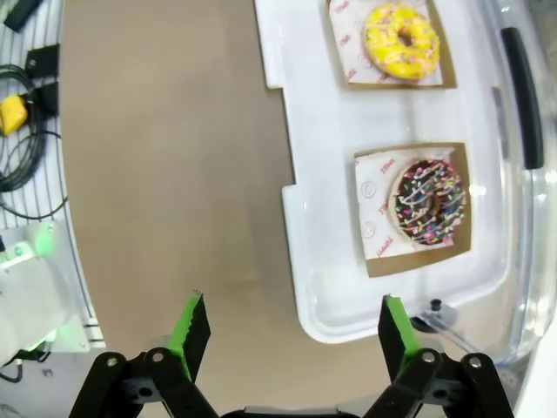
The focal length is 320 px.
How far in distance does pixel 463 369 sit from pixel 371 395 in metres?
0.38

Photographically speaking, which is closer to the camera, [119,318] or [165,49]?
[165,49]

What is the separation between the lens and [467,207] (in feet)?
1.06

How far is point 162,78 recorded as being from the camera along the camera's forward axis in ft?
0.98

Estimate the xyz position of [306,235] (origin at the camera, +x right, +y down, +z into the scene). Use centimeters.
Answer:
(2.8, 2.1, 33.0)

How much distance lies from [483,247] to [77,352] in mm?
683

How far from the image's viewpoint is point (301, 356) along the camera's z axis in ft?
1.19

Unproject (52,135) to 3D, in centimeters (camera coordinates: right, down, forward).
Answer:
(-37.6, -13.3, 41.5)

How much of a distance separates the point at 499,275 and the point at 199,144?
42.6 centimetres

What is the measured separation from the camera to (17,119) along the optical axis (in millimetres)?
369

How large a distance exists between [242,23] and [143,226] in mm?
248

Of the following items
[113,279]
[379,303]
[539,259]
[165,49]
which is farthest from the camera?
[379,303]

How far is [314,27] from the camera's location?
0.30 metres

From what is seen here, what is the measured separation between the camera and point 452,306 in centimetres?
35.1

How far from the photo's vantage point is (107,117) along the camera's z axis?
11.69 inches

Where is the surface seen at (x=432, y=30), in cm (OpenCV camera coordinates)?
(17.6, -21.4, 29.1)

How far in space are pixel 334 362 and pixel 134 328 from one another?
251 mm

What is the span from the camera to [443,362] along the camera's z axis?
0.09 m

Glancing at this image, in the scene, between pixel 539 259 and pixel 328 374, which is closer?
pixel 539 259

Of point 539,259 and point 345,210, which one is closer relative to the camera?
point 539,259

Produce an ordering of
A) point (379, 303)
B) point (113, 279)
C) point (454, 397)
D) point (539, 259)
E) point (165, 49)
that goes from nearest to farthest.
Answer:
point (454, 397) < point (539, 259) < point (165, 49) < point (113, 279) < point (379, 303)

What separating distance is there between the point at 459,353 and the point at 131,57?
1.953ft

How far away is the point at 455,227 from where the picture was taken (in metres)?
0.33
